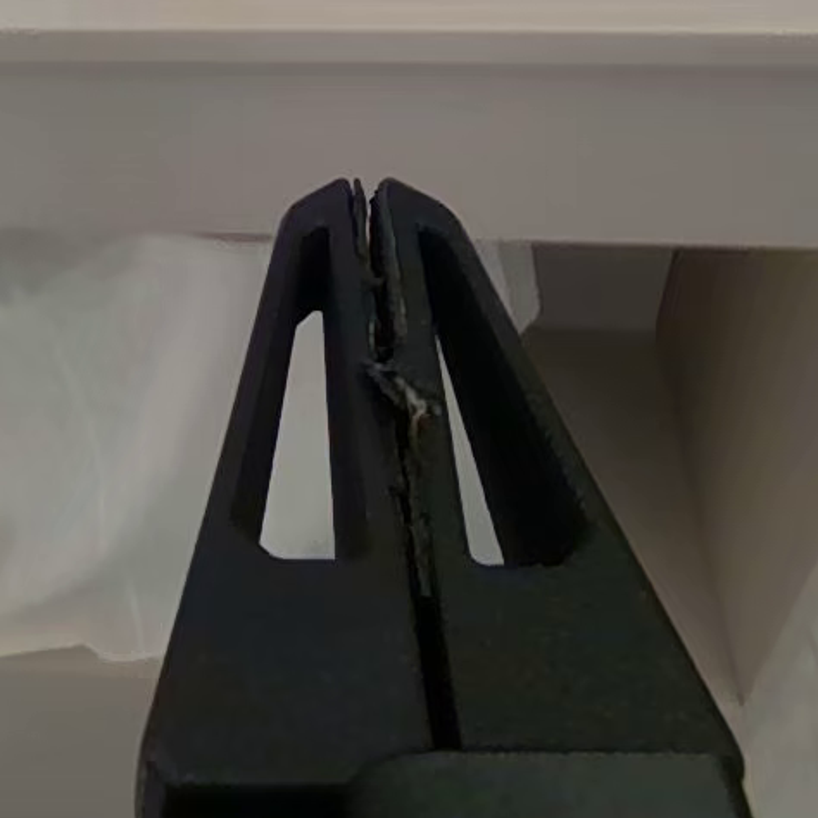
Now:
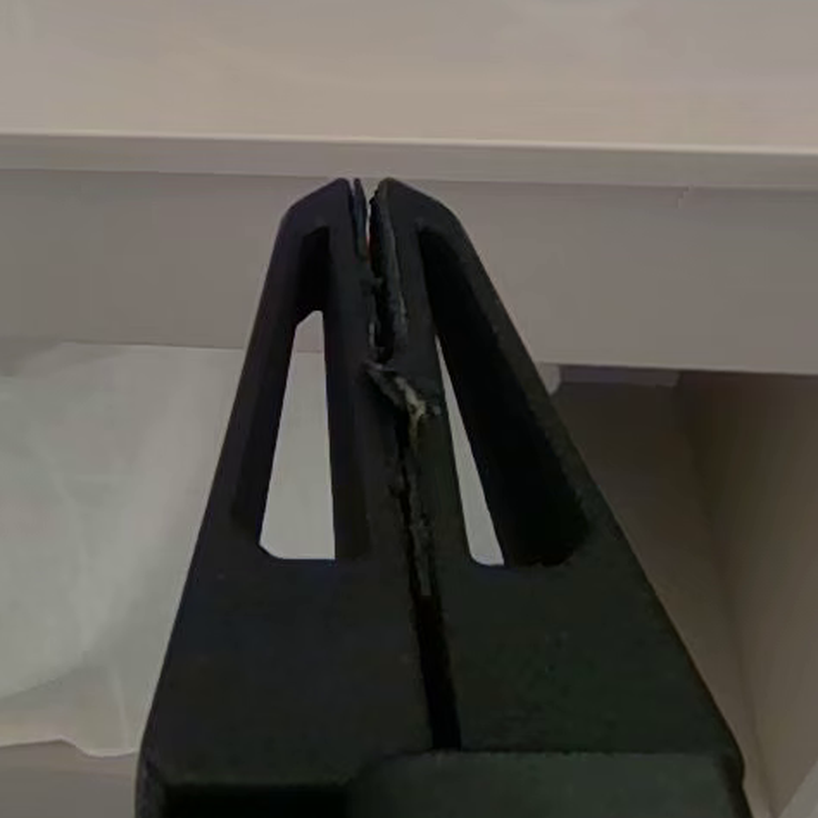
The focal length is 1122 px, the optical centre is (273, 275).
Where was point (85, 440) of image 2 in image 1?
[103, 355]
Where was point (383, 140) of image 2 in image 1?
[361, 28]
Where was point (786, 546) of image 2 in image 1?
[748, 454]
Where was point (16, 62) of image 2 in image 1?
out of view
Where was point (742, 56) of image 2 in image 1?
out of view
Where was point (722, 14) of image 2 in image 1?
out of view
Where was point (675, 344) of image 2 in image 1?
[619, 217]
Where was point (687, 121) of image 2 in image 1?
[619, 12]
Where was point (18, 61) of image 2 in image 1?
out of view
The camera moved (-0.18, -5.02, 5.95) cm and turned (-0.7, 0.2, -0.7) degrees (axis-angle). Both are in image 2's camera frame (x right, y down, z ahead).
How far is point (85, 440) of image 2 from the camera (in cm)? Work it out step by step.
Match in image 1: (103, 355)
Lens distortion: small
With the camera's turn undone = (103, 355) rotated by (0.7, -0.2, 0.7) degrees = (98, 339)
Disparity in y = 339 - 440 = -101 px
Pixels from centre = 339 - 275 = 64 px
Depth = (focal length · move down - pixels from centre · move ahead) / disparity = (1122 · (-5.02) - 64 · 5.95) / (-101) = (-5632.44 - 380.8) / (-101) = -6013.24 / (-101) = 59.5 cm
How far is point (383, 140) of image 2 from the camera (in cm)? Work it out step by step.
Match in image 1: (361, 28)
Lens distortion: small
With the camera's turn undone = (361, 28) rotated by (0.7, -0.2, 0.7) degrees = (360, 15)
Disparity in y = 15 - 140 = -125 px
Pixels from centre = 15 - 275 = -260 px
Depth = (focal length · move down - pixels from centre · move ahead) / disparity = (1122 · (-5.02) - (-260) · 5.95) / (-125) = (-5632.44 - (-1547)) / (-125) = -4085.44 / (-125) = 32.7 cm
